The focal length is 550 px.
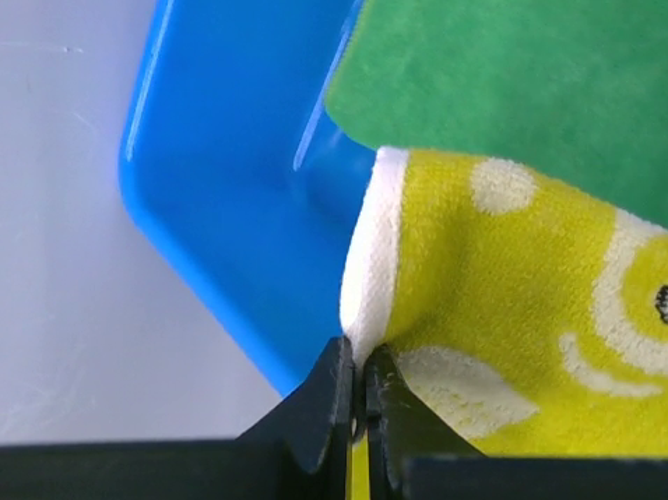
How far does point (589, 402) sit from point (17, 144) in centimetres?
33.0

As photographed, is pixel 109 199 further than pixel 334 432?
Yes

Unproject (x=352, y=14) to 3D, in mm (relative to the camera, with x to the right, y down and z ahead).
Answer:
(13, -159, 378)

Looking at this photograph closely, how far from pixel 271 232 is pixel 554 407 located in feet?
0.814

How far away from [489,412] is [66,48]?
1.066 feet

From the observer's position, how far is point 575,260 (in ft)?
0.452

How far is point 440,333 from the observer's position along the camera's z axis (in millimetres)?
146

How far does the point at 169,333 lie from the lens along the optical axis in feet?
1.369

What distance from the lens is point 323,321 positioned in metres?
0.303

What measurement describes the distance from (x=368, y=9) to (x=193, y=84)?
0.123 m

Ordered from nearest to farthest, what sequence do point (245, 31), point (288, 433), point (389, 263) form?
1. point (288, 433)
2. point (389, 263)
3. point (245, 31)

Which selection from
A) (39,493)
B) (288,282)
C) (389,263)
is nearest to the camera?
(39,493)

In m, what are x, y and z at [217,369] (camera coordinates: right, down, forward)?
(-0.096, 0.099, 0.453)

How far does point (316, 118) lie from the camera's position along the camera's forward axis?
1.336 feet

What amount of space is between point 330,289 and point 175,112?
150mm

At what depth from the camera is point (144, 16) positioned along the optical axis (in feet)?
1.217

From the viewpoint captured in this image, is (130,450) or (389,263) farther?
(389,263)

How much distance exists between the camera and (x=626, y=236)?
135mm

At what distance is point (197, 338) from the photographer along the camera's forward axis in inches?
17.15

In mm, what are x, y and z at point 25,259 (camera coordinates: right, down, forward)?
(-187, 6, 341)

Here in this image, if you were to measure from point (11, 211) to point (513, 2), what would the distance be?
0.310 m

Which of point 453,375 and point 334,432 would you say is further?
point 453,375

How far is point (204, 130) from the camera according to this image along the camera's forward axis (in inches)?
14.68
